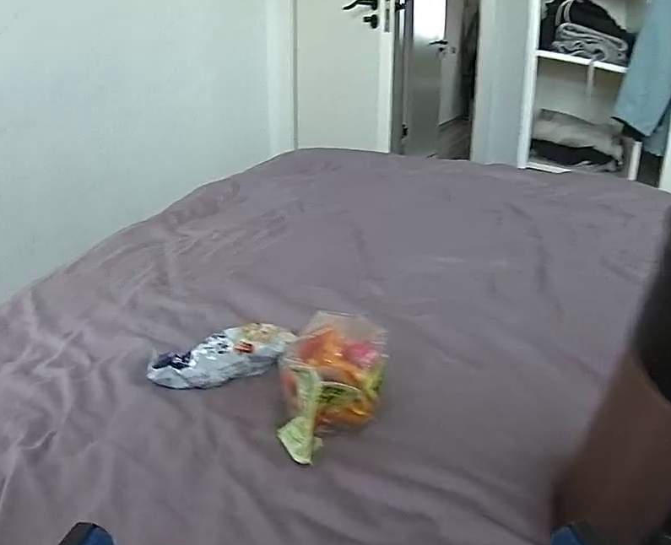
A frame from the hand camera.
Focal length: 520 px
1. What's the distance from my viewpoint to point (600, 288)? [mm] Answer in JSON.
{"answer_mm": 609}
2. Which one is less deep in the scene, point (341, 87) or point (441, 303)? Answer in JSON.
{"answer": "point (441, 303)"}
3. From this vantage point, how far off is point (289, 274)? [mm] Answer in JSON.
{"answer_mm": 627}
4. I need to know: is point (78, 285) over 300 millimeters from the camera? Answer in JSON.
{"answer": true}
5. Give me the depth of point (422, 17). [mm] Answer in JSON.
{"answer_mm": 3169}
6. Does the gap between the lens and point (591, 25) exceed 600 millimeters? Answer in JSON.
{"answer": true}
